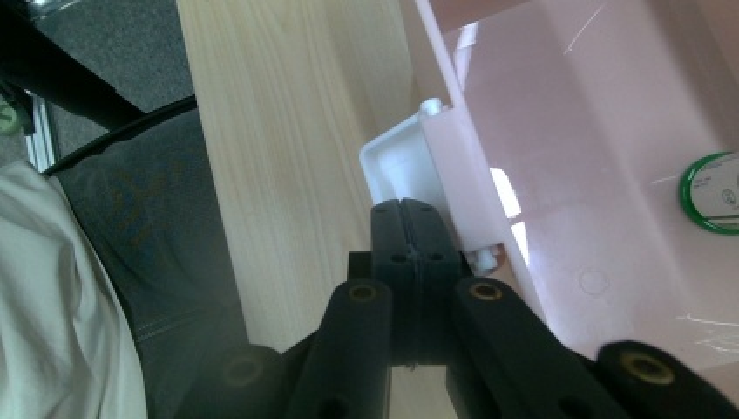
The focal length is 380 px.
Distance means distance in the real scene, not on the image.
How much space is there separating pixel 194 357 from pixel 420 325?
0.309 meters

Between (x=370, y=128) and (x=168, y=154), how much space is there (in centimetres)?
20.8

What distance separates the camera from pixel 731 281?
180 millimetres

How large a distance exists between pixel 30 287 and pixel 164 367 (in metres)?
0.116

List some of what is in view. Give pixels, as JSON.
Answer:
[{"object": "single white latch", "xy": [410, 164]}]

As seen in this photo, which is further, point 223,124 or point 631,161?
point 223,124

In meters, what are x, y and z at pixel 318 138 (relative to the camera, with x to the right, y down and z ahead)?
(-0.031, -0.042, 0.230)

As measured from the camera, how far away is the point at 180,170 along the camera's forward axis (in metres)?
0.327

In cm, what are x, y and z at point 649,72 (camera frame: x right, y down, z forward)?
(14.5, -7.1, 19.5)

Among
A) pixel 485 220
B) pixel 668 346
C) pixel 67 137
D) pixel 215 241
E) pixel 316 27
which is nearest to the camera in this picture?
pixel 485 220

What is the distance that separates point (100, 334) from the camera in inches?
11.91

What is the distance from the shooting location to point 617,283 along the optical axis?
0.620 feet

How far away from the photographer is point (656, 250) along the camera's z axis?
0.613 feet

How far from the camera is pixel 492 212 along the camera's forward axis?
0.081 metres

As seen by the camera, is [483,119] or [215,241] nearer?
[483,119]

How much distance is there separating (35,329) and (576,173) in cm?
37.2

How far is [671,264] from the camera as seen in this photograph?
0.185m

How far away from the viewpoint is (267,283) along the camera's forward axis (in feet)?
0.748
